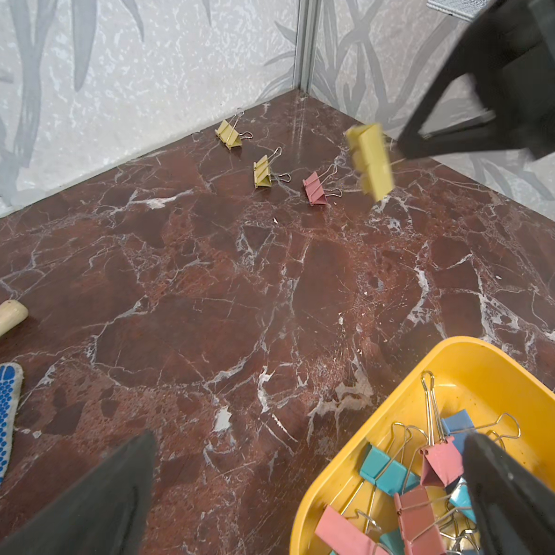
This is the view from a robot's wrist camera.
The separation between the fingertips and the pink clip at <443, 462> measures twenty-one centimetres.
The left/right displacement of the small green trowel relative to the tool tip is twenty-eight centimetres left.
